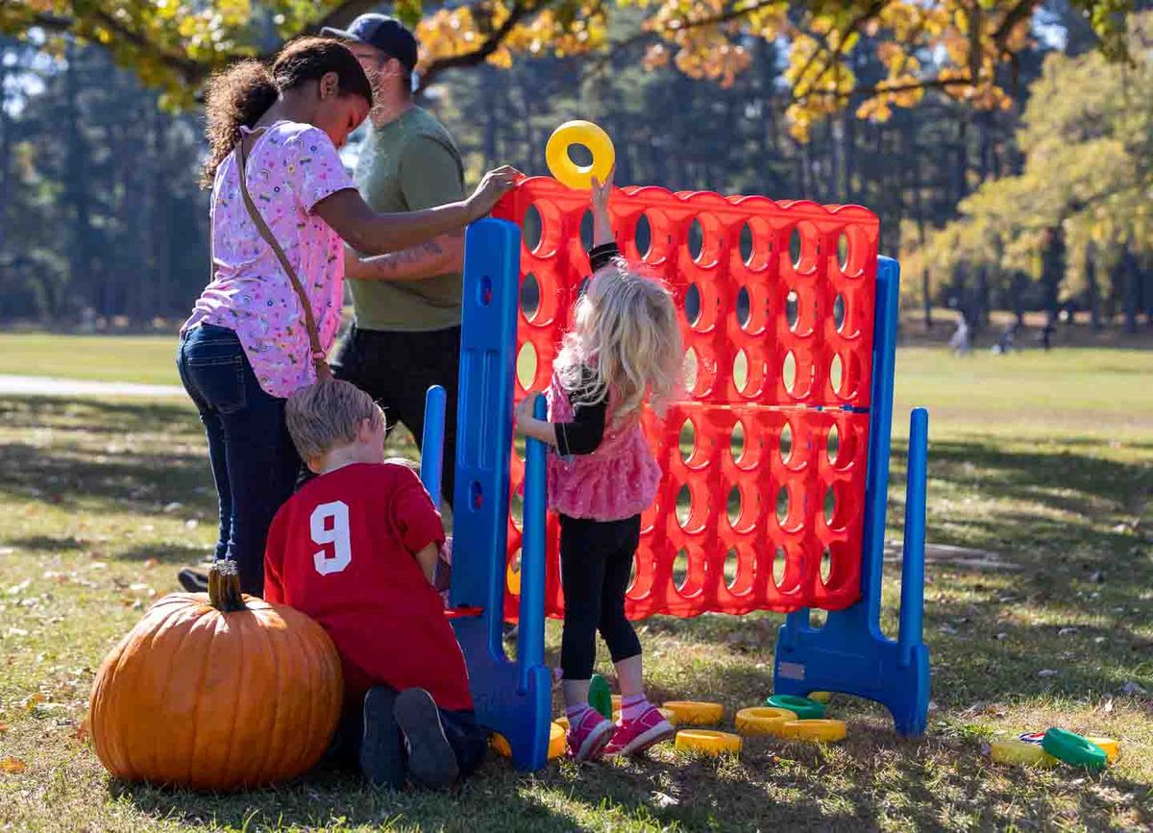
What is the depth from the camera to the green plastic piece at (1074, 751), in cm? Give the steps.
Edge pixels: (1042, 737), (1108, 763)
Real size parallel to the image plane ≈ 20.2 cm
Size in the image = √((1108 - 1042)² + (763 - 737)²) = 71 px
Focal length ≈ 3150 px
Depth = focal length × real size / size in the image = 3150 × 20.2 / 71 = 896.2 cm
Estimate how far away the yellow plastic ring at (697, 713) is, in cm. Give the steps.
Edge pixels: (662, 708), (724, 711)
Real size parallel to the image plane ≈ 19.6 cm
Size in the image = √((724 - 662)² + (711 - 708)²) = 62 px
Depth = focal length × real size / size in the image = 3150 × 19.6 / 62 = 995.8 cm
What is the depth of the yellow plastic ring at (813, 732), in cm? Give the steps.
Edge pixels: (780, 730), (846, 730)
Real size parallel to the image plane ≈ 20.2 cm
Size in the image = 846 - 780 = 66 px
Depth = focal length × real size / size in the image = 3150 × 20.2 / 66 = 964.1 cm
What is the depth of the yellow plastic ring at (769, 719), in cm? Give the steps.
Edge pixels: (734, 719), (796, 719)
Real size parallel to the image plane ≈ 19.2 cm
Size in the image = 796 - 734 = 62 px
Depth = focal length × real size / size in the image = 3150 × 19.2 / 62 = 975.5 cm
